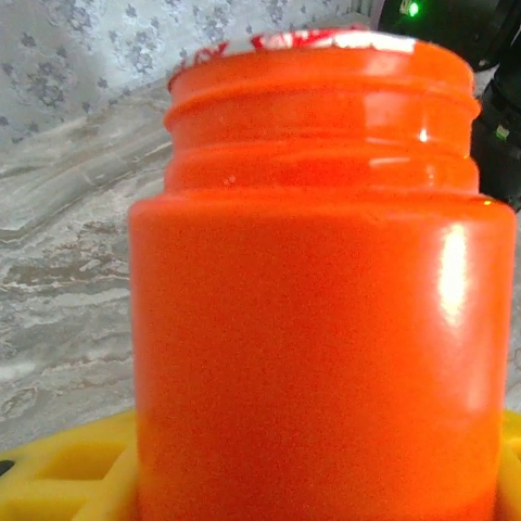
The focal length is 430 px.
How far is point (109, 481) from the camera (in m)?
0.06
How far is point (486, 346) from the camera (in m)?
0.06
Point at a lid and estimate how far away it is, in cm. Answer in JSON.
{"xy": [356, 37], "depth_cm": 5.0}
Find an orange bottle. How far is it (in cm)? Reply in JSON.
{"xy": [322, 254], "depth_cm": 4.7}
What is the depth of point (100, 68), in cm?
48.9
